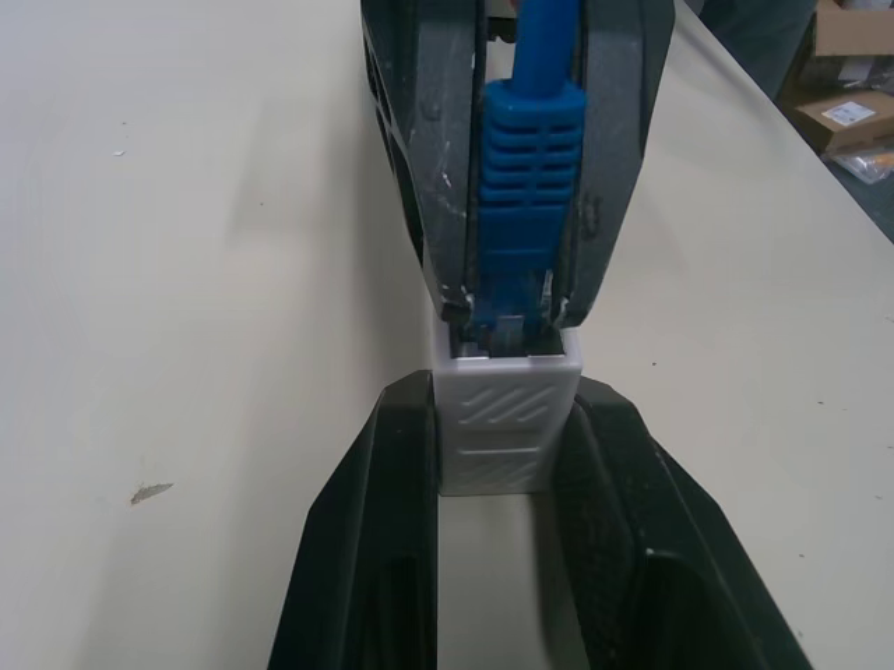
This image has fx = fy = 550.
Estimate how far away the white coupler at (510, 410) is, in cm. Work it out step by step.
Actual size: about 1.9 cm
Endpoints: (436, 410), (569, 410)
Size in the image = 569 - 436 = 133 px
Distance from the camera = focal length * actual size / size in the image = 550 * 1.9 / 133 = 7.9 cm
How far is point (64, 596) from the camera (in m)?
0.089
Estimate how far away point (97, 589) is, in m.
0.090
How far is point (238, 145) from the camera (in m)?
0.172
